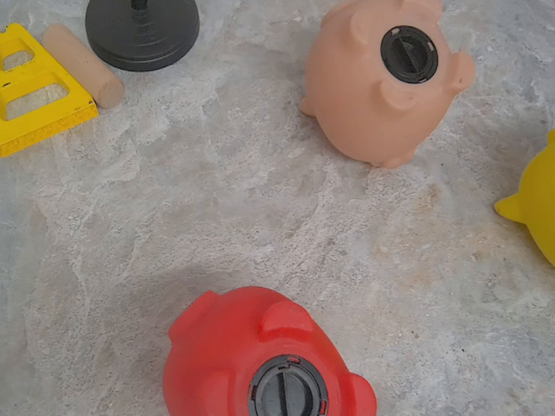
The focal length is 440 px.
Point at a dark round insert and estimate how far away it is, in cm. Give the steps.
Position in the image: (408, 51)
Edges: (381, 55), (438, 55)
Size in pixels = 438 - 381 = 57 px
Physical size ~ 4.0 cm
Distance from the camera = focal length * physical size / size in pixels = 440 * 4.0 / 57 = 30.9 cm
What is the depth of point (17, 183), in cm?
37.5
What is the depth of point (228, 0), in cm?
45.0
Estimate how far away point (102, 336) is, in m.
0.330
